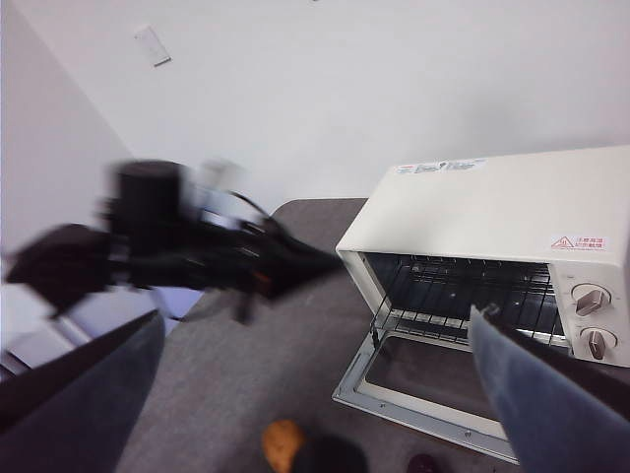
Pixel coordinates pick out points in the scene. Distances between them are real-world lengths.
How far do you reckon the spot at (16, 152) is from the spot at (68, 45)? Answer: 34.3cm.
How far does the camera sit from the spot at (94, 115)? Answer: 144.3cm.
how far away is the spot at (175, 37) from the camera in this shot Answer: 106.7cm.
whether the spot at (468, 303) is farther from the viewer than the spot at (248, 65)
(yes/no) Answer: No.
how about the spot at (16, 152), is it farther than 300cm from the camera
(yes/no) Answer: No.
